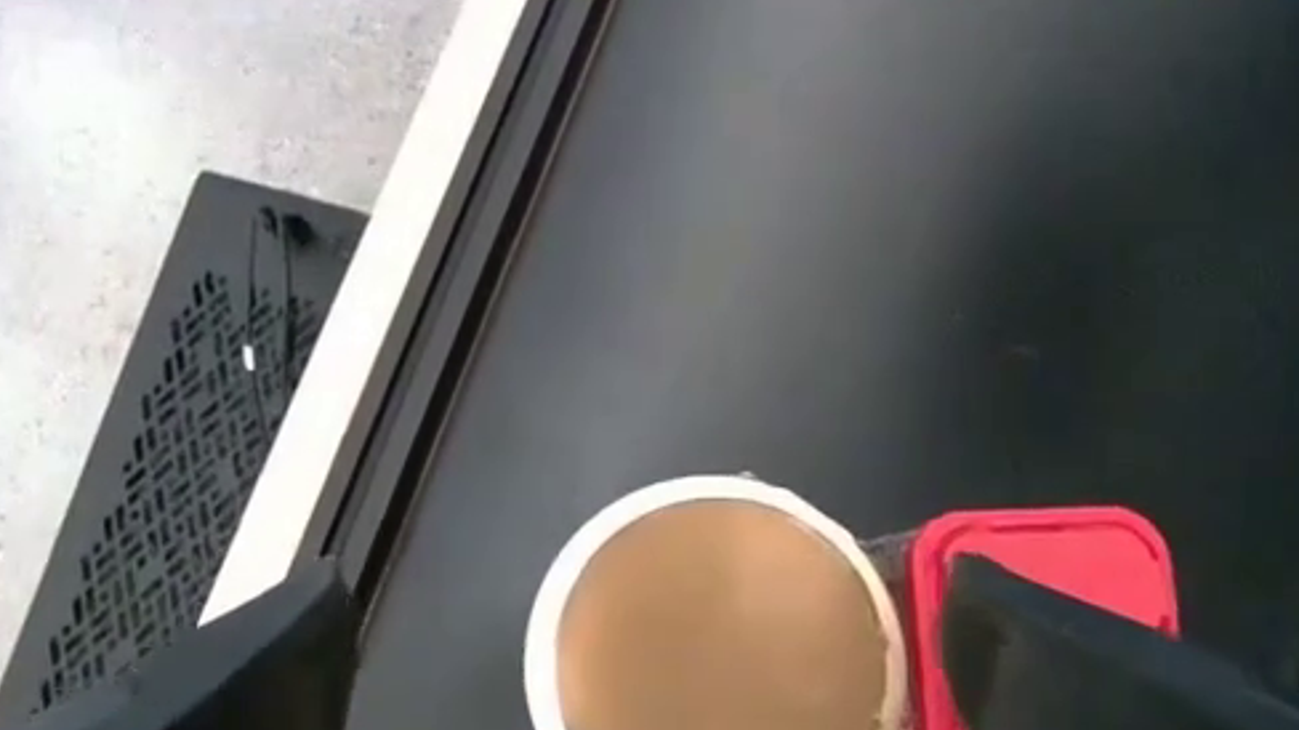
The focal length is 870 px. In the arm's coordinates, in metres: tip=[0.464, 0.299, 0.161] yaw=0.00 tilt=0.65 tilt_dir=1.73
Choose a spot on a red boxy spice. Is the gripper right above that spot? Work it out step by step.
Red boxy spice: pixel (1068, 555)
Spot straight below the gripper: (649, 618)
Offset right in the image ≈ 0.077 m
Offset up in the image ≈ 0.016 m
Image right, in the arm's axes = (cos(yaw), sin(yaw)) = (cos(0.00), sin(0.00)) = (1.000, 0.000)
Image up, in the arm's axes = (-sin(yaw), cos(yaw)) = (0.000, 1.000)
Move = offset right × image right + offset up × image up = 0.077 × (1.000, 0.000) + 0.016 × (0.000, 1.000) = (0.077, 0.016) m
New position = tip + move = (0.464, 0.299) + (0.077, 0.016) = (0.541, 0.315) m
Distance to move = √(0.077² + 0.016²) = 0.079 m
Lined up (within 0.02 m)? 0.079 ≥ 0.02, so no
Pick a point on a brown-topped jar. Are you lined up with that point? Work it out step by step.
Brown-topped jar: pixel (712, 664)
Spot straight below the gripper: (649, 618)
Offset right in the image ≈ 0.009 m
Offset up in the image ≈ -0.006 m
Image right, in the arm's axes = (cos(yaw), sin(yaw)) = (cos(0.00), sin(0.00)) = (1.000, 0.000)
Image up, in the arm's axes = (-sin(yaw), cos(yaw)) = (0.000, 1.000)
Move = offset right × image right + offset up × image up = 0.009 × (1.000, 0.000) + (-0.006) × (0.000, 1.000) = (0.009, -0.006) m
New position = tip + move = (0.464, 0.299) + (0.009, -0.006) = (0.473, 0.293) m
Distance to move = √(0.009² + (-0.006)²) = 0.011 m
Lined up (within 0.02 m)? 0.011 < 0.02, so yes
